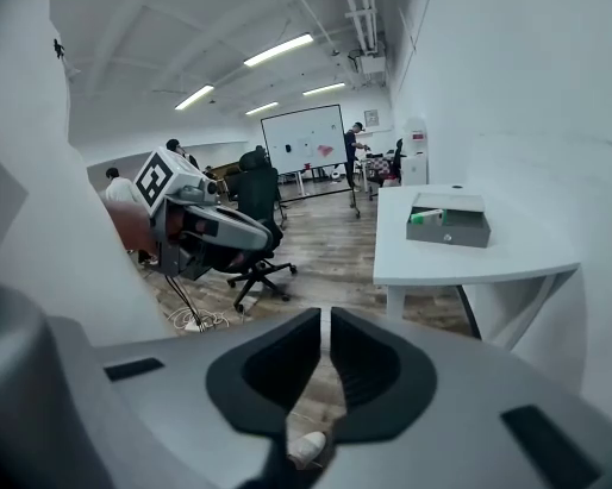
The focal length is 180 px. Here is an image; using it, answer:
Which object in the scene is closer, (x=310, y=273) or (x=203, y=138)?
(x=310, y=273)

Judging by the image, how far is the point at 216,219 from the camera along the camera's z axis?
19.9cm

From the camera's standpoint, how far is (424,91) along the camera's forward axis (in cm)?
123.5

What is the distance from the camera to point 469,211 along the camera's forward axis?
421 mm

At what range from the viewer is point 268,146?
96.00 inches

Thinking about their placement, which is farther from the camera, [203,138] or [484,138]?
[203,138]

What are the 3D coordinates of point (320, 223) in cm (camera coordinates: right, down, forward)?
(22.9, -33.0, 277.0)

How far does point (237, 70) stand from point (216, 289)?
457.4 centimetres

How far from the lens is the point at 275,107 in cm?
454.3

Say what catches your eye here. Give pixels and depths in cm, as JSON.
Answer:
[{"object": "container", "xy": [448, 220], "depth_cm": 46.0}, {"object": "whiteboard", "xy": [311, 144], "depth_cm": 240.7}]

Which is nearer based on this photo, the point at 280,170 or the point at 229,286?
the point at 229,286

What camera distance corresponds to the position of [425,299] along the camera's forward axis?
3.712 ft

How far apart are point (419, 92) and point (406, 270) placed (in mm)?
2289

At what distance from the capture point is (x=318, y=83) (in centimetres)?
386.3

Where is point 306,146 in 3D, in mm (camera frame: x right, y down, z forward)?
(-10, -1438, 2428)

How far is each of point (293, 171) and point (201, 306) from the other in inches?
83.58

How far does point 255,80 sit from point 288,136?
306.6 centimetres

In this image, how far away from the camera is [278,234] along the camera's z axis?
1.49 meters
